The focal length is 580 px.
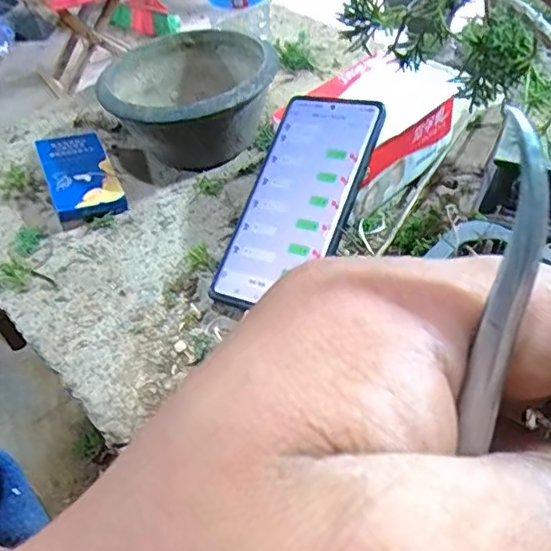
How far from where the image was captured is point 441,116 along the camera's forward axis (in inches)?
17.44

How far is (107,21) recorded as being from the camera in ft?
5.092

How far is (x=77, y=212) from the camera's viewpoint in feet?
1.512

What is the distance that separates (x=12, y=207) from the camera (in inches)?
19.42

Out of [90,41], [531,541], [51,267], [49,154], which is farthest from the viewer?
[90,41]

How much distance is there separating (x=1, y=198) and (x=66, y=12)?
3.500ft

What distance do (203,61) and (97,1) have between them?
1.122m

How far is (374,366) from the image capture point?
0.250 ft

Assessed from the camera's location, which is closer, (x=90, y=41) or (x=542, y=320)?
(x=542, y=320)

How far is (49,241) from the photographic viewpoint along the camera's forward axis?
460 millimetres

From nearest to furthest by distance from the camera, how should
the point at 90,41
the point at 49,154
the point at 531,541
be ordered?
the point at 531,541 → the point at 49,154 → the point at 90,41

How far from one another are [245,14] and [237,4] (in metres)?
0.012

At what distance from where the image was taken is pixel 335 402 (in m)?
0.072

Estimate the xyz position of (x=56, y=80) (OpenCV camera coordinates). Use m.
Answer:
(-0.599, -0.531, 1.578)

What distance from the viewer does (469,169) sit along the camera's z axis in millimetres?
491

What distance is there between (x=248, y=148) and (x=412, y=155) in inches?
5.88

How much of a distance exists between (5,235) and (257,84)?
239mm

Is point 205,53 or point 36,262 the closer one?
point 36,262

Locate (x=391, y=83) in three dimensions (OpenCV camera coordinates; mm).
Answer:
(91, -150, 451)

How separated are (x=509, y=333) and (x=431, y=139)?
0.391m

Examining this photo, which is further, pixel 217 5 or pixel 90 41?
pixel 90 41

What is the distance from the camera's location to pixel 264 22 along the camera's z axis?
565mm

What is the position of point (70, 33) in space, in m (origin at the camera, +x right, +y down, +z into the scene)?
(-0.538, -0.633, 1.514)
